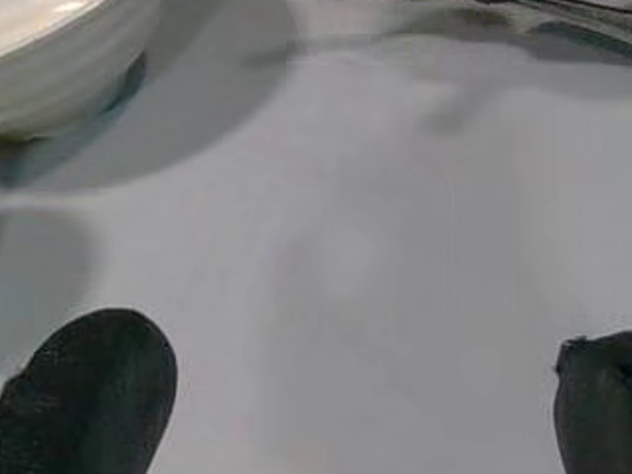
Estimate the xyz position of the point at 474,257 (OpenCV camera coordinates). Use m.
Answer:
(0.049, 0.007, 0.248)

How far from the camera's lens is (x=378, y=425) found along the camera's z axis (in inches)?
8.47

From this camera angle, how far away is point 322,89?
1.069ft

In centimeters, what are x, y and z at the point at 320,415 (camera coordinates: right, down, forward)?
(0.1, 5.0, 22.1)

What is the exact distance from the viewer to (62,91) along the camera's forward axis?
0.30m

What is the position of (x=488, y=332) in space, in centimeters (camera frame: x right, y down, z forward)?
(4.9, 2.8, 22.8)

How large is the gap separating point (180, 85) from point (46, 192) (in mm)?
76

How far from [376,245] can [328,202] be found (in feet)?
0.10

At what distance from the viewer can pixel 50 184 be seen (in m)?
0.32

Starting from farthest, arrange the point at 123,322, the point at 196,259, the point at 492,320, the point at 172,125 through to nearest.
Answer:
the point at 172,125, the point at 196,259, the point at 492,320, the point at 123,322

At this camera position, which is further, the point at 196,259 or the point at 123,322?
the point at 196,259

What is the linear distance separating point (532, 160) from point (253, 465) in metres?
0.14

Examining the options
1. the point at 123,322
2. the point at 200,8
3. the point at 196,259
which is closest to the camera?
the point at 123,322

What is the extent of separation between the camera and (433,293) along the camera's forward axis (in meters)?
0.24

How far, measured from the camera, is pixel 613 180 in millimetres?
258

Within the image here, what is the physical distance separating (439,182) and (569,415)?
0.18m

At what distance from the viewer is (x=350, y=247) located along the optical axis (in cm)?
26.3

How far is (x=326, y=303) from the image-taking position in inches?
9.79

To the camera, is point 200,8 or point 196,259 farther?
point 200,8

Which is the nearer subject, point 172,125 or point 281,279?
point 281,279

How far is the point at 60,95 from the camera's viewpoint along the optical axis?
11.77 inches

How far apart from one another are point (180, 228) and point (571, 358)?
0.21 metres

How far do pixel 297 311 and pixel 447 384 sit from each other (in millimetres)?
54
